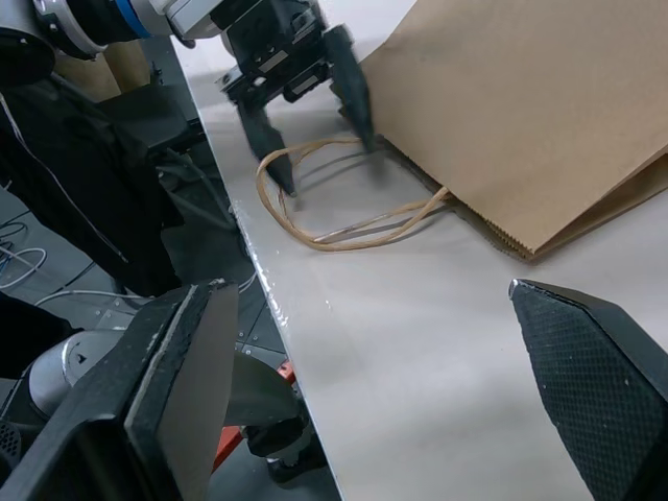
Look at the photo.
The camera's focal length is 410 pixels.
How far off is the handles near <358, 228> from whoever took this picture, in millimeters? That's 234 millimeters.
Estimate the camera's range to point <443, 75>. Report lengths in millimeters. I'd estimate 255 millimeters.
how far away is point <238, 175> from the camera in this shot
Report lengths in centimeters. It's about 27.9 centimeters away.
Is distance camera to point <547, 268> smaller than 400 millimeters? Yes.
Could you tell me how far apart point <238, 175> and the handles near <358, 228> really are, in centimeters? 9.8 centimeters or so.
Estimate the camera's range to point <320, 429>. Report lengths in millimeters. Close to 165 millimeters.
